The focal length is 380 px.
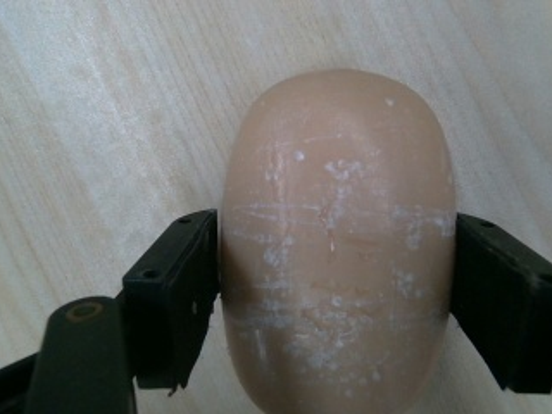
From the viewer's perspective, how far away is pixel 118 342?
0.193 feet

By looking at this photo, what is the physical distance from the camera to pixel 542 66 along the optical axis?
10.2 centimetres

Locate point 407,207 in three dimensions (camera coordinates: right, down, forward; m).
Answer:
(0.026, 0.000, 0.073)

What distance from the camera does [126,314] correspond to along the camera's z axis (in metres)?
0.07

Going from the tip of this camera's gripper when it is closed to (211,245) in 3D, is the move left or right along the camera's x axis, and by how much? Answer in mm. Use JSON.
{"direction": "left", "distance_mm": 29}

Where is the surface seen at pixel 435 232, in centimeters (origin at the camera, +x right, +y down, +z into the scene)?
(3.3, 0.5, 7.6)

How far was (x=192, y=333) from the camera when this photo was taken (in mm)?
77

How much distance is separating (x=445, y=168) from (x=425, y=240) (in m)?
0.02

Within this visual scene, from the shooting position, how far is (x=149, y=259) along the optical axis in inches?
2.81

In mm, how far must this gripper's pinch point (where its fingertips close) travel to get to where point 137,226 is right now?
55

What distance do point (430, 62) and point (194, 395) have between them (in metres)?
0.12

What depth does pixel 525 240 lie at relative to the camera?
0.11 meters

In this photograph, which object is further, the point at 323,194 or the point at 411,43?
the point at 411,43

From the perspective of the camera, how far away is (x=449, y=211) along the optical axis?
0.08 metres

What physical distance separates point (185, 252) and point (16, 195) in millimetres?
70

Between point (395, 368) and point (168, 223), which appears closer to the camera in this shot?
point (395, 368)

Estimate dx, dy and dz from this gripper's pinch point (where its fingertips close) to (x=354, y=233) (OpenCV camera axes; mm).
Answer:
(1, -1, -40)

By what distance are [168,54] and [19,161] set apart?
53mm

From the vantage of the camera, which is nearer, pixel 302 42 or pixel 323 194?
pixel 323 194

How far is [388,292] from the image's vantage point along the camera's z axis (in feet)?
0.24

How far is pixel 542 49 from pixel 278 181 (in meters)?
0.09

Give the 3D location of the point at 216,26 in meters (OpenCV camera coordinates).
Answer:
(-0.016, -0.050, 0.104)

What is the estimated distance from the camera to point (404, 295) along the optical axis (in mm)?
74

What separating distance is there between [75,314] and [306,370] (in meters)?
0.04

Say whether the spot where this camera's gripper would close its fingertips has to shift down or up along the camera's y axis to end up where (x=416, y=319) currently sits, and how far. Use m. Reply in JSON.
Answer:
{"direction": "down", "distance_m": 0.017}
